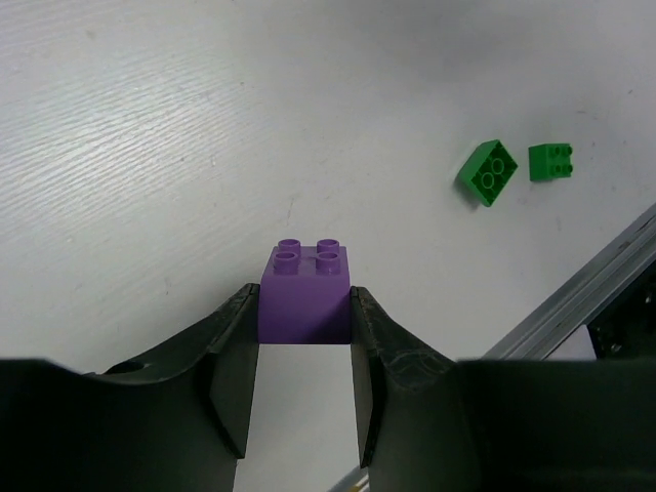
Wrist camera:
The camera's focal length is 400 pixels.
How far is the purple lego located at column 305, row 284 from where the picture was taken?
About 137 mm from the camera.

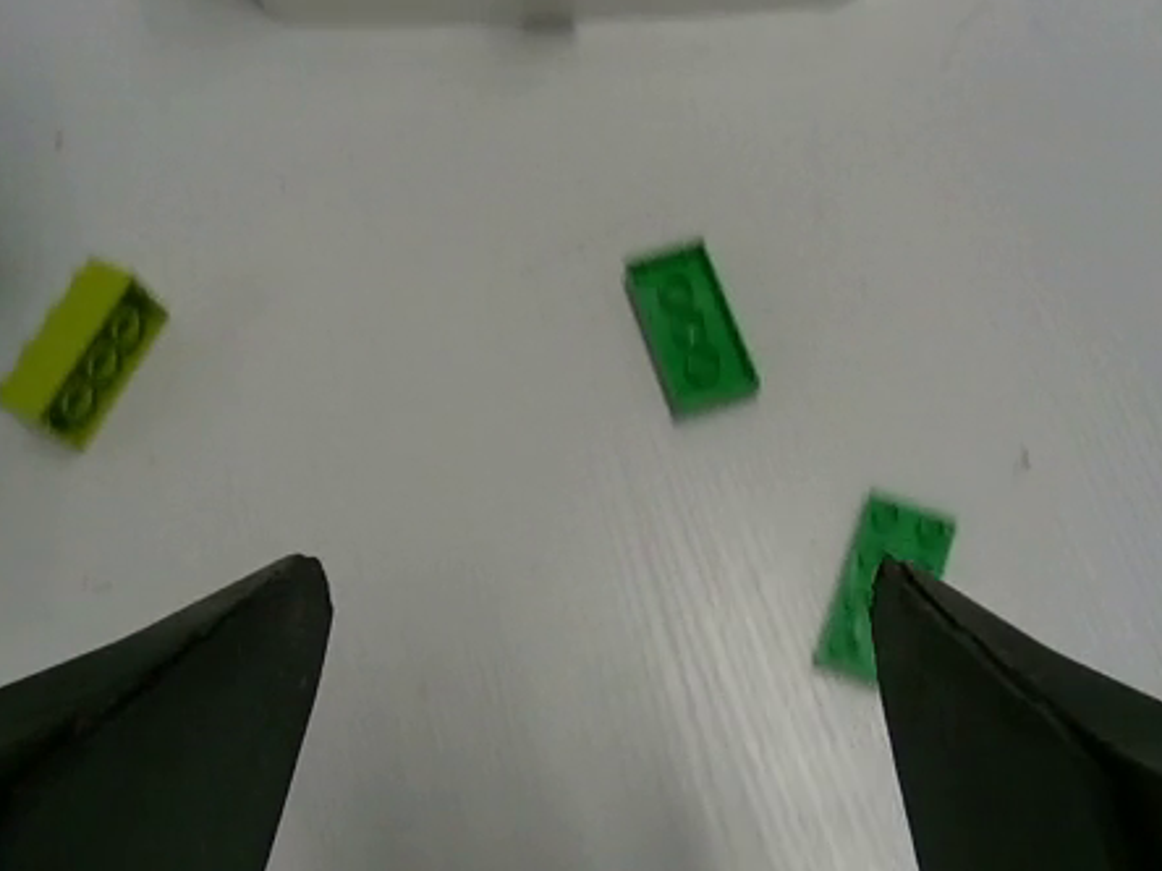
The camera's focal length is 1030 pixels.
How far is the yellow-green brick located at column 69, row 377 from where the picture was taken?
About 365 mm from the camera.

